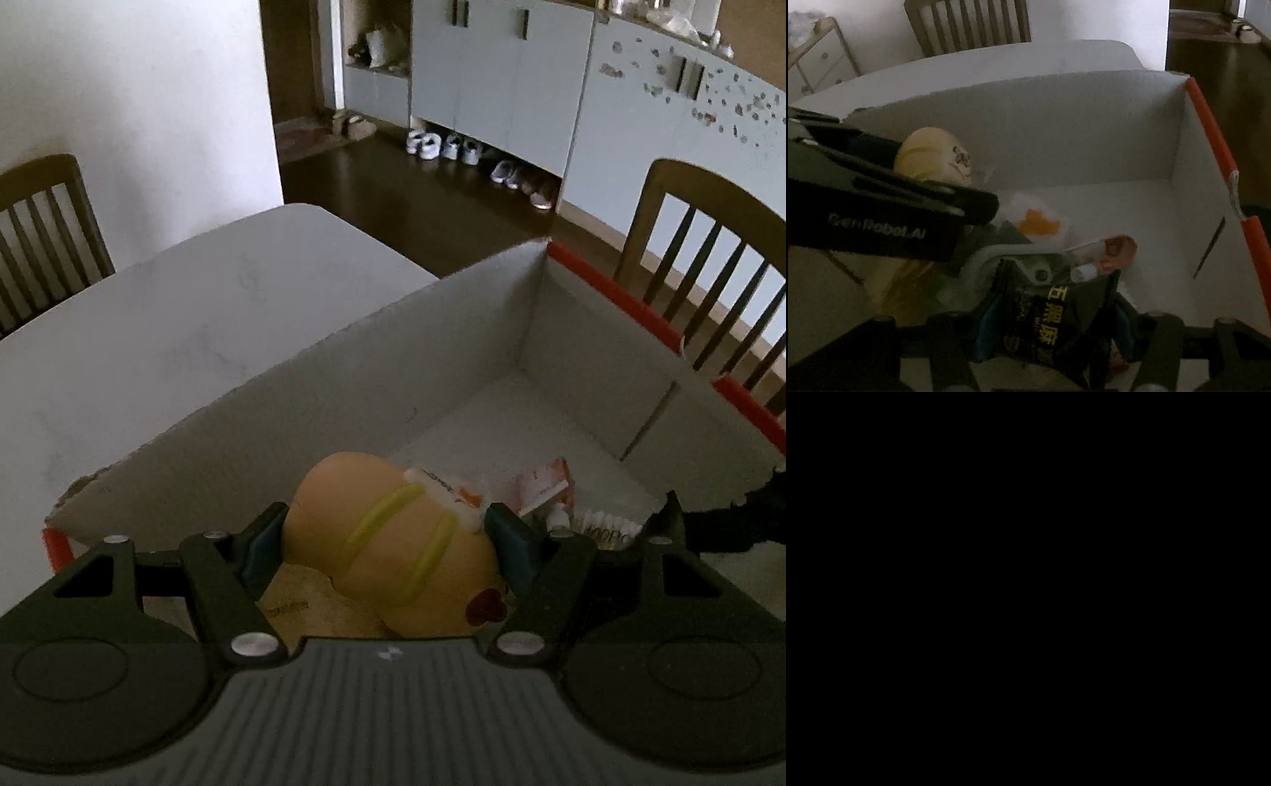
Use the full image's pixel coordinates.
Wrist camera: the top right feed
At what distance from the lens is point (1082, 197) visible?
0.917ft

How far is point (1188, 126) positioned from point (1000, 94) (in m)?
0.134

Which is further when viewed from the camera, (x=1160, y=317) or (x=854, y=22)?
(x=854, y=22)

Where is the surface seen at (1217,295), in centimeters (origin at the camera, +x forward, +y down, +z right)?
(16.2, 5.7, 10.9)

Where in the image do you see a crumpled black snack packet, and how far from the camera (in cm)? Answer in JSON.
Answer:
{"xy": [1059, 327], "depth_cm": 11.7}

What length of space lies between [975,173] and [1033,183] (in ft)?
0.173

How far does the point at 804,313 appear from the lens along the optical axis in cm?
25.4

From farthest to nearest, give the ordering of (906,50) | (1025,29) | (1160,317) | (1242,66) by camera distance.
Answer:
(1242,66) > (906,50) > (1025,29) > (1160,317)

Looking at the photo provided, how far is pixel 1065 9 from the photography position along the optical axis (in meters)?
1.059

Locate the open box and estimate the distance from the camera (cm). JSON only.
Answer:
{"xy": [1099, 130], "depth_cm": 24.3}

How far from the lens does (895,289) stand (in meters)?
0.187

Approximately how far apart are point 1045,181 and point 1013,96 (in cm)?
8.9

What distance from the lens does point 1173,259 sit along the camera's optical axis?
0.749ft

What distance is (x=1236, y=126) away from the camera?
4.485 feet

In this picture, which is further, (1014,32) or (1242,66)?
(1242,66)

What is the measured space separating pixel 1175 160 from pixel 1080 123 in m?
0.086

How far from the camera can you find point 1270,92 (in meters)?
1.515

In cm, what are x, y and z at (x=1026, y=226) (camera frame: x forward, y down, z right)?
(22.1, 2.1, -0.2)

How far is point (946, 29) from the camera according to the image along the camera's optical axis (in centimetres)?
111.1
